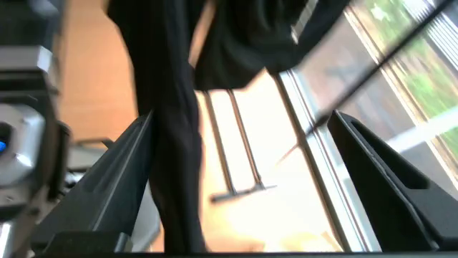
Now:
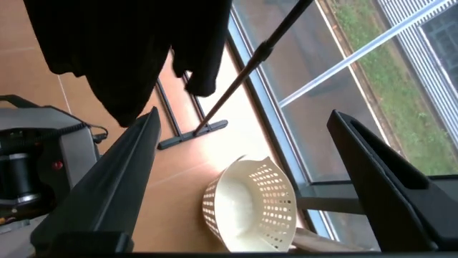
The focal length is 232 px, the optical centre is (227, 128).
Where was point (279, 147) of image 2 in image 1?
[337, 219]
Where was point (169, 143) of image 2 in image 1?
[222, 196]
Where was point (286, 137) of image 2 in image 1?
[344, 206]
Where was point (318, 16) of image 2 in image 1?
[382, 87]
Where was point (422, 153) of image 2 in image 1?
out of view
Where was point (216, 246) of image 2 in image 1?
out of view
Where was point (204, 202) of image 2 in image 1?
out of view
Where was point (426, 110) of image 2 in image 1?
out of view
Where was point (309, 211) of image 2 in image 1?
out of view
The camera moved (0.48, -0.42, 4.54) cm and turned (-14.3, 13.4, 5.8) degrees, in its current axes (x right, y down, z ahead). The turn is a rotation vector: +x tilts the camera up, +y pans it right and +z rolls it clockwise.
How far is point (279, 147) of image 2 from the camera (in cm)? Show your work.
Same point in image 1: (337, 219)
Lens distortion: small
With the camera's turn undone = (337, 219) rotated by (14.3, -13.4, -5.8) degrees = (277, 145)
Shift in x = 277 − 279 = -2 px, too small to triangulate
Depth ≈ 135.3 cm
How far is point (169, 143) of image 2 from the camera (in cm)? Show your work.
Same point in image 1: (222, 196)
Lens distortion: small
With the camera's turn undone = (222, 196) rotated by (14.3, -13.4, -5.8) degrees = (172, 140)
Shift in x = 172 − 169 = 3 px, too small to triangulate
Depth ≈ 115.4 cm
